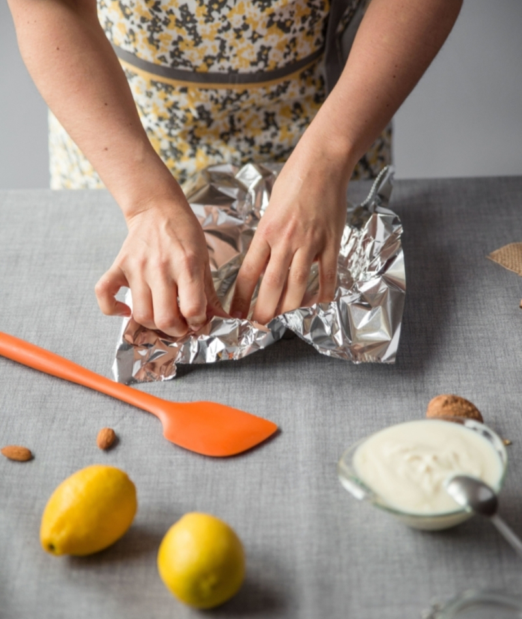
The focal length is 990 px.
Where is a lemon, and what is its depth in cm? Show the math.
Position in the image: (88, 511)
Endpoints: (44, 548), (128, 479)
Apparent size = √((128 − 44)² + (548 − 479)²) = 109 px
Actual size ≈ 8.7 cm
Depth = focal length × actual size ÷ apparent size = 990 × 8.7 ÷ 109 = 79.0 cm
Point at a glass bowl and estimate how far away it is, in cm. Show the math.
Position in the image: (405, 516)
Endpoints: (352, 494), (507, 462)
Apparent size = √((507 − 352)² + (494 − 462)²) = 158 px
Actual size ≈ 12.5 cm
Depth = focal length × actual size ÷ apparent size = 990 × 12.5 ÷ 158 = 78.3 cm
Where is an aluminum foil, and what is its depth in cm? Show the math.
Position in the image: (312, 322)
Endpoints: (124, 320), (402, 255)
Apparent size = √((402 − 124)² + (320 − 255)²) = 285 px
Actual size ≈ 29.1 cm
Depth = focal length × actual size ÷ apparent size = 990 × 29.1 ÷ 285 = 101.1 cm
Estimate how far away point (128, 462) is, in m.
0.887
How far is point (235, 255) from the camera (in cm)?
111.6
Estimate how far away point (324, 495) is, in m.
0.849
